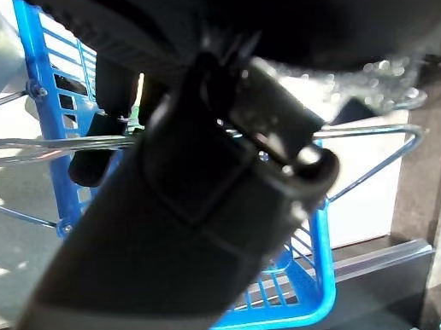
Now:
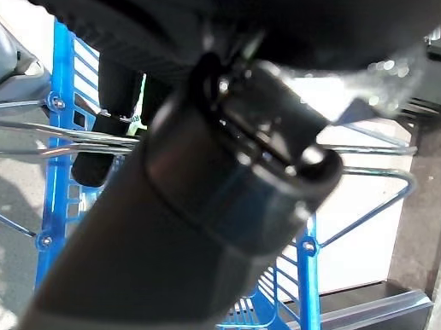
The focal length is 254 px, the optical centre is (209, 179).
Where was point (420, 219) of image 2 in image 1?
[419, 172]
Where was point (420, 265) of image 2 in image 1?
[421, 216]
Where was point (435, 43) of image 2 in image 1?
out of view
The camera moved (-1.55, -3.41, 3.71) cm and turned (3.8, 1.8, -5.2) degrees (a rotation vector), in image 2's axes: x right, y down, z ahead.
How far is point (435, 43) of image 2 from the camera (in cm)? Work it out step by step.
Same point in image 1: out of view, so can't triangulate
Estimated depth ≈ 50.3 cm
